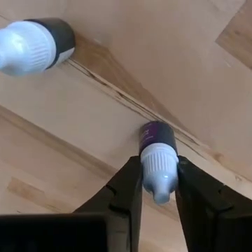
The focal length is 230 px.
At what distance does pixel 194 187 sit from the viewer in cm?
7.3

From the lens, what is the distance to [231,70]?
10.4 centimetres

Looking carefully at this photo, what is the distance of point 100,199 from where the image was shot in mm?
66

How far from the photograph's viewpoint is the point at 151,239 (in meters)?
0.159

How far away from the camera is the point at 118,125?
123mm

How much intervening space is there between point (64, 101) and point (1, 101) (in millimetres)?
35

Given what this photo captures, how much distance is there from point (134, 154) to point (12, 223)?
9.6cm

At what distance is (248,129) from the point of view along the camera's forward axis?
0.381ft

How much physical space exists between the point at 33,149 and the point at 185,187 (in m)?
0.093

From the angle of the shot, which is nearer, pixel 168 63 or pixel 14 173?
pixel 168 63

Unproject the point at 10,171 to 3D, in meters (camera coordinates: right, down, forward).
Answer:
(-0.072, 0.028, 0.144)

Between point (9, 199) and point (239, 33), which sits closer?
point (239, 33)

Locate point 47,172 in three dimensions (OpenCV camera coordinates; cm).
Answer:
(-4.8, 2.9, 14.2)

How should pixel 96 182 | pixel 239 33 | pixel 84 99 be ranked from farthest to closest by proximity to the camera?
pixel 96 182
pixel 84 99
pixel 239 33

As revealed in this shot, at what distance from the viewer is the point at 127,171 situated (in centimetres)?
8.7

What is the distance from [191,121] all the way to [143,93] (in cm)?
3.0

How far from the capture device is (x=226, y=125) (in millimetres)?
116
